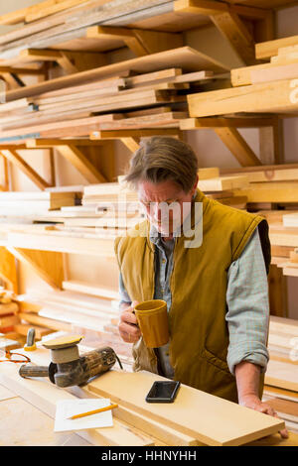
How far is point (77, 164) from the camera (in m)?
4.336
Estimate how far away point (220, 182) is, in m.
3.010
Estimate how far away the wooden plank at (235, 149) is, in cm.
333.2
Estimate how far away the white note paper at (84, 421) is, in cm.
181.2
